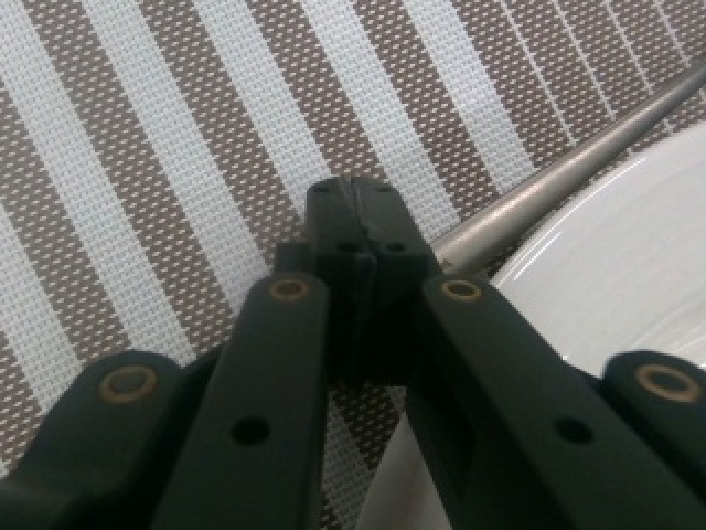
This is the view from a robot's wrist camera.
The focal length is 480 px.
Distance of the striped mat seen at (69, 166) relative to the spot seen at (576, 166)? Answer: 12.4 cm.
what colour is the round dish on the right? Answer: white
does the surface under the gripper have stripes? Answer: Yes, it has stripes running across it.
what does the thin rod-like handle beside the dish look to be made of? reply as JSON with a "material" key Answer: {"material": "metal"}
